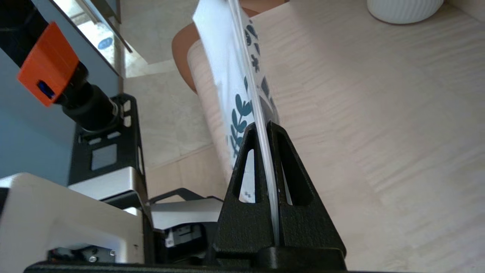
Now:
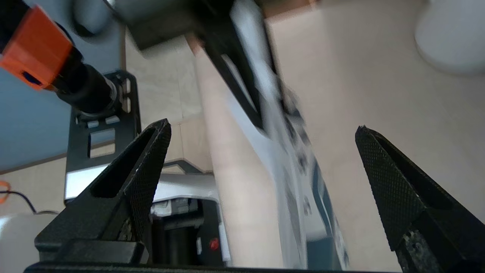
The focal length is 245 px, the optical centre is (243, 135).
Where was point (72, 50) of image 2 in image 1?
[80, 65]
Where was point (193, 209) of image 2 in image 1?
[196, 236]
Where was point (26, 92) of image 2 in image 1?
[29, 135]
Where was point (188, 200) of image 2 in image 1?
[191, 227]
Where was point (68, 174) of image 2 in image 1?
[69, 186]
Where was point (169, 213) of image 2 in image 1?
[172, 243]
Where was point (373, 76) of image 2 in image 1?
[340, 39]
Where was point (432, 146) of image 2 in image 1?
[399, 77]
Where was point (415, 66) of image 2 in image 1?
[373, 27]
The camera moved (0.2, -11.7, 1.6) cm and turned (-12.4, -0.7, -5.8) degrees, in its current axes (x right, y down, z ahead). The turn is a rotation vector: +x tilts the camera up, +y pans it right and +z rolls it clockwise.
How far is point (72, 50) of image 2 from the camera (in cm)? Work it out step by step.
In image 1: (80, 65)
Lens distortion: small
Without the rotation = (80, 65) rotated by (12.4, 0.7, 5.8) degrees = (80, -14)
Shift in y = -14 - 50 = -64 px
Pixels from centre = -14 - 135 = -149 px
Depth = (focal length × move down - pixels from centre × move ahead) / shift = (245 × (-11.7) - (-149) × 1.6) / (-64) = (-2866.5 - (-238.4)) / (-64) = -2628.1 / (-64) = 41.1 cm
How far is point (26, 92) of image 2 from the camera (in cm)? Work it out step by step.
In image 1: (29, 135)
Lens distortion: small
Without the rotation = (29, 135) rotated by (12.4, 0.7, 5.8) degrees = (31, 59)
Shift in y = 59 - 92 = -33 px
Pixels from centre = 59 - 135 = -76 px
Depth = (focal length × move down - pixels from centre × move ahead) / shift = (245 × (-11.7) - (-76) × 1.6) / (-33) = (-2866.5 - (-121.6)) / (-33) = -2744.9 / (-33) = 83.2 cm
